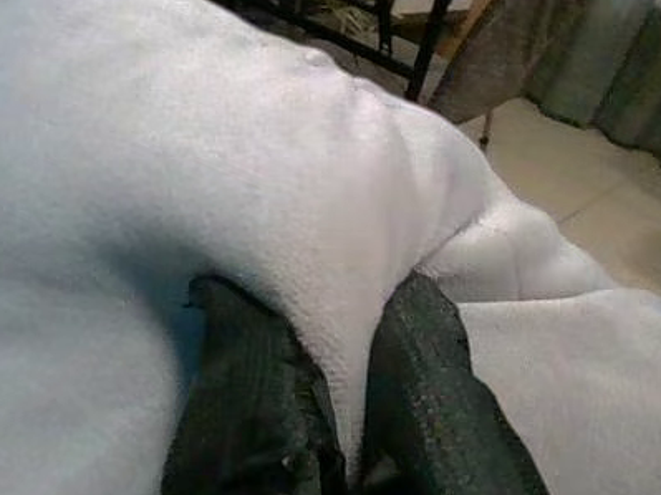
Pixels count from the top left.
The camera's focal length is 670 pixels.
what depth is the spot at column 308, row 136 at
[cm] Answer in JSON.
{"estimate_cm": 8.8}
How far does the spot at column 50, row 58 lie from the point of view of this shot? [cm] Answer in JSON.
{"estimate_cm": 11.4}
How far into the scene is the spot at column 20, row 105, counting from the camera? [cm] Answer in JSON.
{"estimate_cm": 11.0}
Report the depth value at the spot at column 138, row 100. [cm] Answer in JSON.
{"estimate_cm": 10.1}
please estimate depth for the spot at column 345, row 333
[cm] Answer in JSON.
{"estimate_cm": 7.1}
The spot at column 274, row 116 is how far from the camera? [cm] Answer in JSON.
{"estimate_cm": 9.2}
